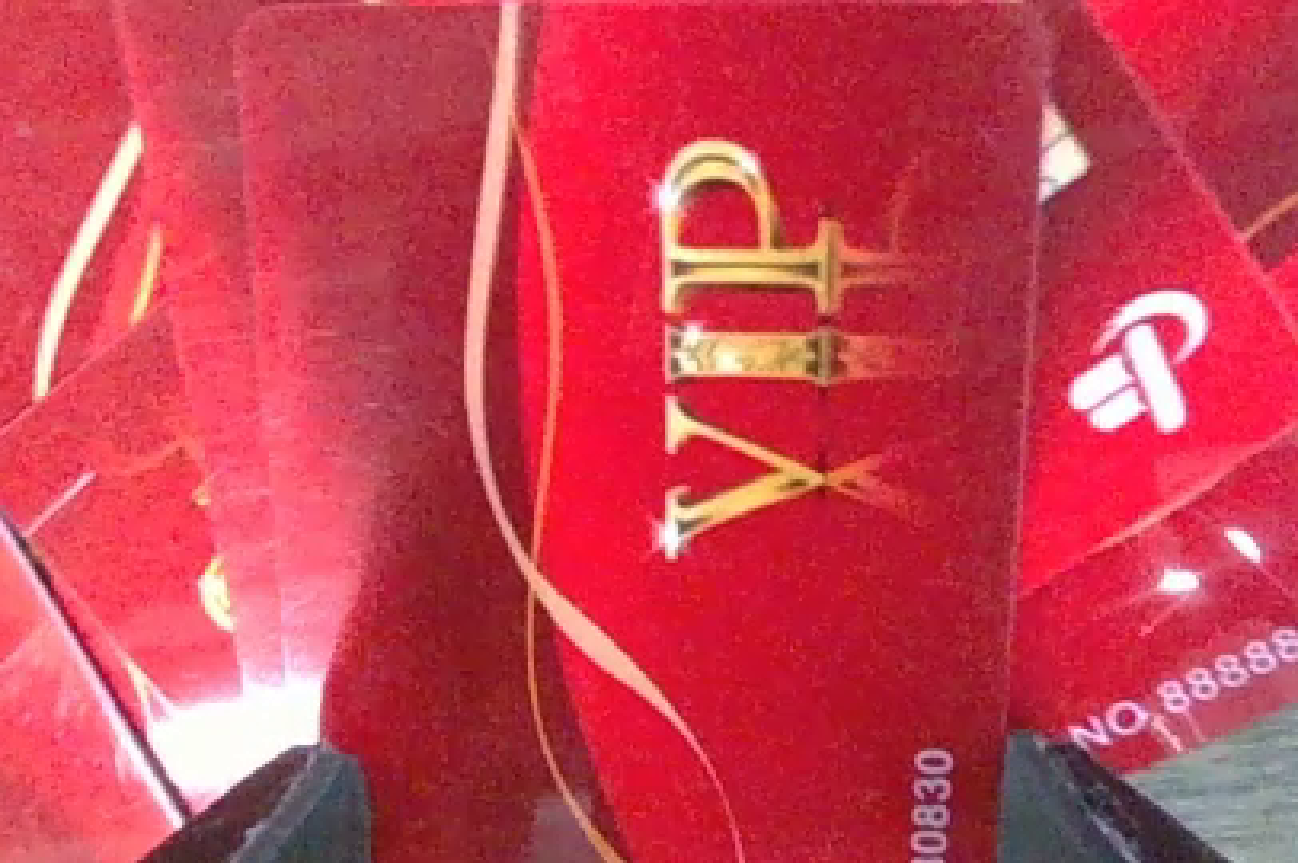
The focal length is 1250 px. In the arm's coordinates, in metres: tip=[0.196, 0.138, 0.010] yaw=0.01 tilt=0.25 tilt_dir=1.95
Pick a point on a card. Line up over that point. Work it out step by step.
Card: at (647, 353)
Where the gripper would land: (679, 820)
Gap right in the picture ≈ -0.003 m
Gap up in the picture ≈ 0.036 m
Picture right, in the arm's axes = (cos(yaw), sin(yaw)) = (cos(0.01), sin(0.01)) = (1.000, 0.010)
Picture up, in the arm's axes = (-sin(yaw), cos(yaw)) = (-0.010, 1.000)
Move = gap right × picture right + gap up × picture up = -0.003 × (1.000, 0.010) + 0.036 × (-0.010, 1.000) = (-0.003, 0.036) m
Goal = tip + move = (0.196, 0.138) + (-0.003, 0.036) = (0.193, 0.174) m
Distance to move = √((-0.003)² + 0.036²) = 0.036 m
Lined up already (within 0.02 m)? 0.036 ≥ 0.02, so no
